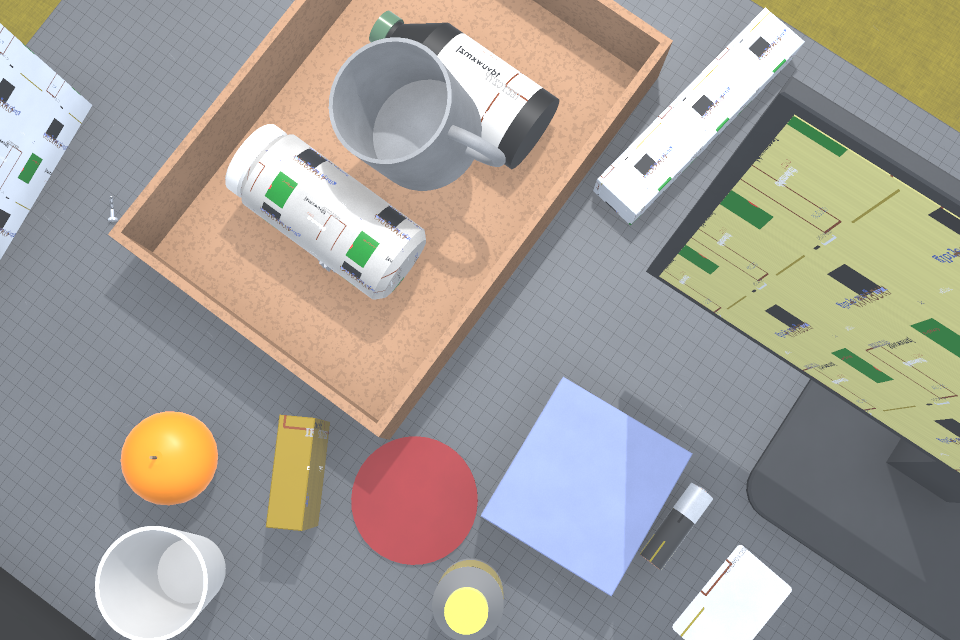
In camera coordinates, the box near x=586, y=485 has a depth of 0.75 m.
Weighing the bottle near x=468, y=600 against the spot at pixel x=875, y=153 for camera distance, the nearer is the spot at pixel x=875, y=153.
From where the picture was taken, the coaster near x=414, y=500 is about 0.81 m away.
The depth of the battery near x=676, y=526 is 0.78 m.
